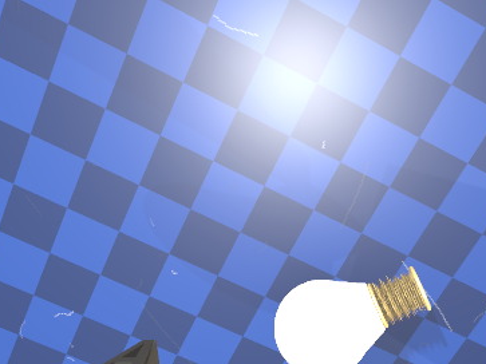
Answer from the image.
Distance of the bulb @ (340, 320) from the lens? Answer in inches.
6.7 in
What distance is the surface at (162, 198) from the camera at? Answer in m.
0.194 m
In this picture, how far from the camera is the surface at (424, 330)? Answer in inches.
7.9 in
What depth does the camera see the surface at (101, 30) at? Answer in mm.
179 mm
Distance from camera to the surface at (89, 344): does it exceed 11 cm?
yep
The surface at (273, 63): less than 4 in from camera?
nope
